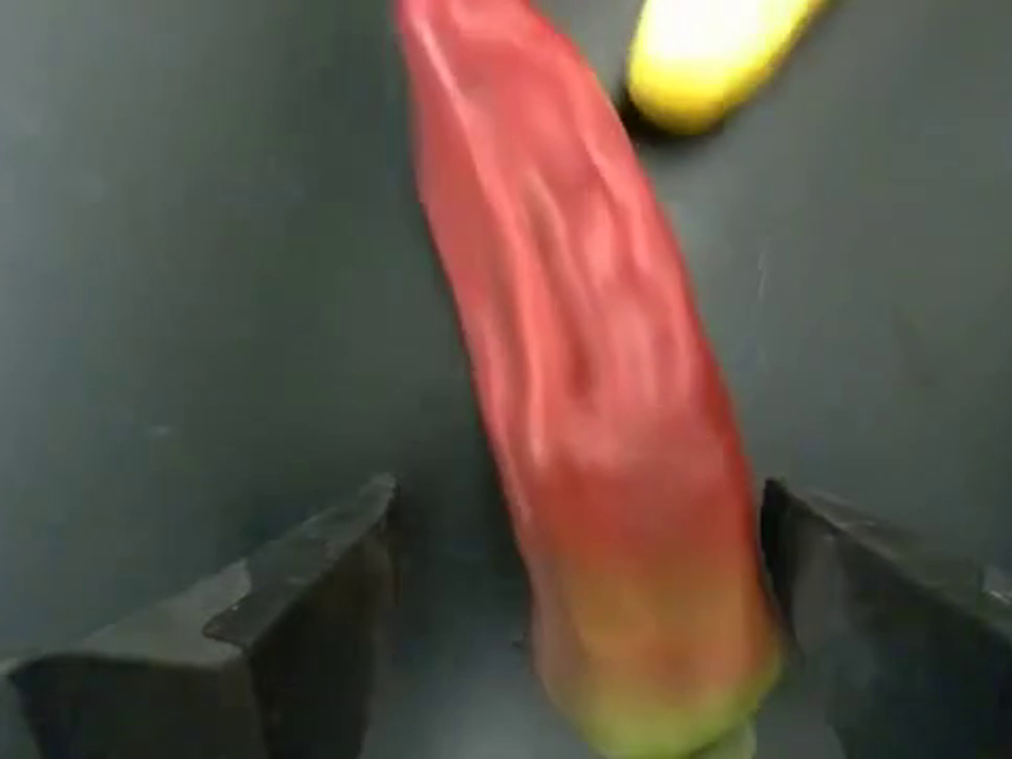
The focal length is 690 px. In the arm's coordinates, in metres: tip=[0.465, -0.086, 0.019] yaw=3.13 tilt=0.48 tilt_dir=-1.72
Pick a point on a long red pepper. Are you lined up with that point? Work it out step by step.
Long red pepper: at (582, 401)
Going straight down, the gripper lands at: (589, 505)
Gap right in the image: about -0.004 m
Gap up in the image: about 0.015 m
Image right, in the arm's axes = (cos(yaw), sin(yaw)) = (cos(3.13), sin(3.13)) = (-1.000, 0.012)
Image up, in the arm's axes = (-sin(yaw), cos(yaw)) = (-0.012, -1.000)
Move = gap right * image right + gap up * image up = -0.004 * (-1.000, 0.012) + 0.015 * (-0.012, -1.000) = (0.004, -0.015) m
New position = tip + move = (0.465, -0.086) + (0.004, -0.015) = (0.469, -0.101) m
Distance to move = sqrt(0.004^2 + (-0.015)^2) = 0.016 m
Lined up (within 0.02 m)? 0.016 < 0.02, so yes
